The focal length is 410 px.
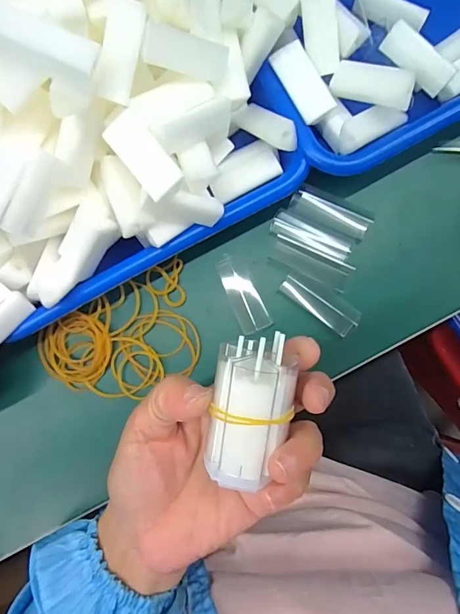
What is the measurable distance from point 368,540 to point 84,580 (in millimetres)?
179

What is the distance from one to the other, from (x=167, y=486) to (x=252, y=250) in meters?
0.15

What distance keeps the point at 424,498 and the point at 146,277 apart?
12.22 inches

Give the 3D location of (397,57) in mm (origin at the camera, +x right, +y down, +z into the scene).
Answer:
(101, -150, 248)

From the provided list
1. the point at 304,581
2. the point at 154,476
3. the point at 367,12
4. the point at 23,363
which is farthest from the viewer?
the point at 23,363

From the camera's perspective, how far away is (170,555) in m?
0.22

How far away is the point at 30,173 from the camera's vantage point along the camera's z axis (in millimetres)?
208

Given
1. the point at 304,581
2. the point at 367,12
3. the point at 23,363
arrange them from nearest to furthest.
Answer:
1. the point at 304,581
2. the point at 367,12
3. the point at 23,363

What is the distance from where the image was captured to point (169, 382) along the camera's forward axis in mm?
200

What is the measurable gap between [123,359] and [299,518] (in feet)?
0.56

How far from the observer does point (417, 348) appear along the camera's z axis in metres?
0.58

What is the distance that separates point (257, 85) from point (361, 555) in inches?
12.02

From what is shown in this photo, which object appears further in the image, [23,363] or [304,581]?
[23,363]

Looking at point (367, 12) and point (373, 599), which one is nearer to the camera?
point (373, 599)

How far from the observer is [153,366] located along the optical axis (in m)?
0.28

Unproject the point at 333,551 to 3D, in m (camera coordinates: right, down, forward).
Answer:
(0.068, 0.160, 0.270)

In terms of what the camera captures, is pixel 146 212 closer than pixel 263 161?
Yes

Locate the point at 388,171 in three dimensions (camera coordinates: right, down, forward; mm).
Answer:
(105, -90, 274)

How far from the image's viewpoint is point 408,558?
265mm

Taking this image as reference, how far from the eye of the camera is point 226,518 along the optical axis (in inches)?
8.60

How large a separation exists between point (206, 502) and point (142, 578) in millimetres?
56

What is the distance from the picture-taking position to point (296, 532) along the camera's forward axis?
287 millimetres

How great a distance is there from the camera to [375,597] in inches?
8.57
